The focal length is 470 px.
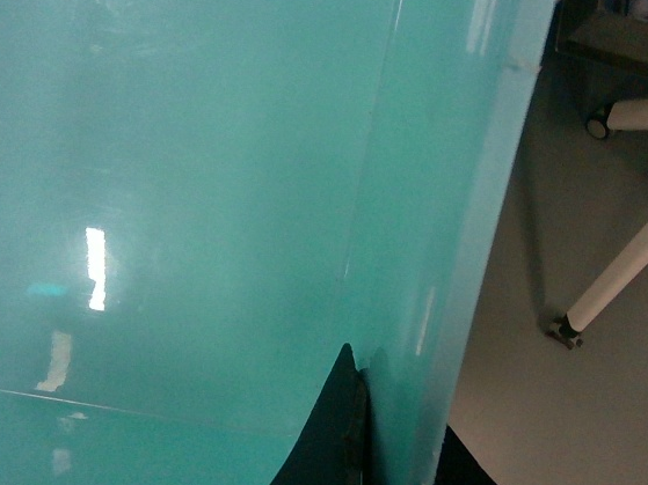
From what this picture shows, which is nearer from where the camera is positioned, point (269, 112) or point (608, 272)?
point (269, 112)

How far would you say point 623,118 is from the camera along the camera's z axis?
92.7 centimetres

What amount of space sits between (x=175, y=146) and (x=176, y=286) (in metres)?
0.050

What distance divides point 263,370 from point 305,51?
0.379 feet

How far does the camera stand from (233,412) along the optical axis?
0.577ft

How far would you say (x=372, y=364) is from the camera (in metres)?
0.086

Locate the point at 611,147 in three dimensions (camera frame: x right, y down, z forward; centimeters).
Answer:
(62.5, -20.7, 100.6)

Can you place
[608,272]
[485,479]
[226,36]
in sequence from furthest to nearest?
[608,272]
[226,36]
[485,479]

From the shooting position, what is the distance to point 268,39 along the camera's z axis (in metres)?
0.157

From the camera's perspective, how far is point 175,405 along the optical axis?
17.5 centimetres

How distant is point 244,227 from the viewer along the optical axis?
166mm

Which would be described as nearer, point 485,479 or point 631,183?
point 485,479

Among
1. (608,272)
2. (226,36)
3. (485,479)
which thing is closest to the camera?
(485,479)

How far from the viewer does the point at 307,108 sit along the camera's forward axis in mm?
161

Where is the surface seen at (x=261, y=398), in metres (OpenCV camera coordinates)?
(-0.024, 0.060, 0.176)

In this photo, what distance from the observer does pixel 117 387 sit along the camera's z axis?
17.2cm

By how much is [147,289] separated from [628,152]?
1132 millimetres

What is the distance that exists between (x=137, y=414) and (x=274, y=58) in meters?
0.140

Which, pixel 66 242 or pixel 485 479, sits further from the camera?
pixel 66 242

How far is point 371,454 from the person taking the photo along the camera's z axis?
0.256 ft

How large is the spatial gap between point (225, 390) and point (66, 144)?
0.345ft

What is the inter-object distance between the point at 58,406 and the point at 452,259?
0.169 m

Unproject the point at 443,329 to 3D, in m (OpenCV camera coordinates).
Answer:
(0.017, 0.012, 0.066)
